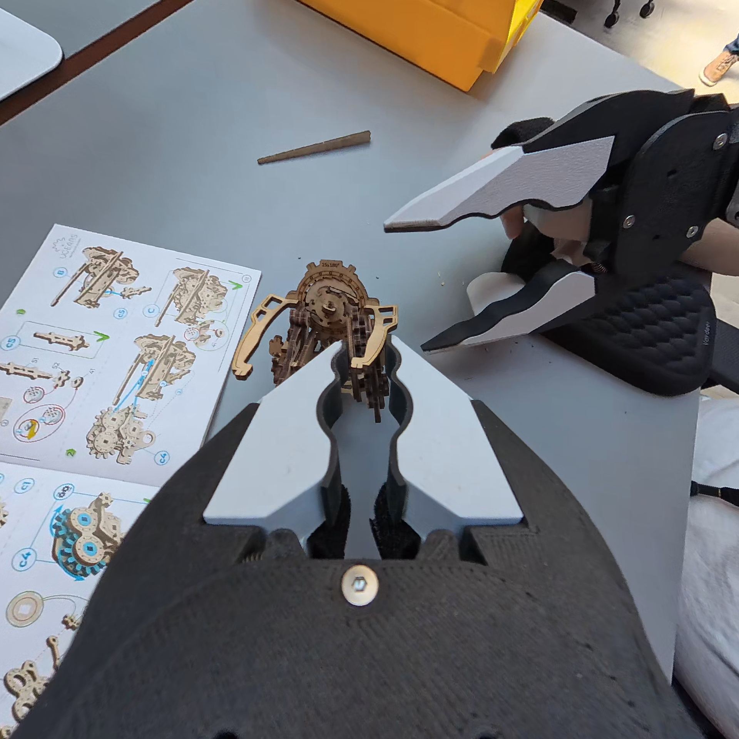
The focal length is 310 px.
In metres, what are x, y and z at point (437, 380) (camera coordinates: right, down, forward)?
(0.023, 0.004, 0.104)

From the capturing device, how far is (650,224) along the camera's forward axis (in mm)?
156

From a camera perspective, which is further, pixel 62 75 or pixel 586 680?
pixel 62 75

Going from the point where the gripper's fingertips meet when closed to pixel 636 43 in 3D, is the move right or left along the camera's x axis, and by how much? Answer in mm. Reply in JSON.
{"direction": "right", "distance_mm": 1696}

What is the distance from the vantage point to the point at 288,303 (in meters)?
0.17

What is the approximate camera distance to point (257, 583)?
0.05 m

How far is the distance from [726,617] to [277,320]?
0.41 m

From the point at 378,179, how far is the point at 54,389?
279 mm

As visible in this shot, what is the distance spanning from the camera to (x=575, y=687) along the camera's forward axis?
40mm

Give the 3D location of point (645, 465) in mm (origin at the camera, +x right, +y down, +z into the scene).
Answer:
(204, 71, 229)

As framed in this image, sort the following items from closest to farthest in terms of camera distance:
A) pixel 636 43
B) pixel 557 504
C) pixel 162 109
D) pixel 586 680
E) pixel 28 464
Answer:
pixel 586 680, pixel 557 504, pixel 28 464, pixel 162 109, pixel 636 43

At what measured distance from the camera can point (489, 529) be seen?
62mm

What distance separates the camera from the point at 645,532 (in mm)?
213

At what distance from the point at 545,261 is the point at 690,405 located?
0.550 feet

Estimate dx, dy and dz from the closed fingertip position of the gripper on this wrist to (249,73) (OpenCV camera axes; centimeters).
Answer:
(-11.1, -26.2, 13.7)

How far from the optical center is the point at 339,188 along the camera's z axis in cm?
26.5

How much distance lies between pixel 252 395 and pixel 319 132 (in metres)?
0.25

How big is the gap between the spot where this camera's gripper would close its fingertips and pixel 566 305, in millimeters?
122

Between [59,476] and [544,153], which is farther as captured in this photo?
[59,476]

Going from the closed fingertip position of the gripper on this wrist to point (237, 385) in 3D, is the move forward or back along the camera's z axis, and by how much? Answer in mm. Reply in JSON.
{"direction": "forward", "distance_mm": 48}

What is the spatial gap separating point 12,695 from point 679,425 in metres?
0.43

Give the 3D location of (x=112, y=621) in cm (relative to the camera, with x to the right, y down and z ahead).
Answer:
(-4.1, 4.0, 5.0)

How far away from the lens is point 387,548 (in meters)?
0.18

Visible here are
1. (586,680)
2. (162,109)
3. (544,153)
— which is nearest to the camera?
(586,680)

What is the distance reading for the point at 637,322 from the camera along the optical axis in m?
0.25

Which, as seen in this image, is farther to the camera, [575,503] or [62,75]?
[62,75]

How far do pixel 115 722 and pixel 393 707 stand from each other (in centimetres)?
3.4
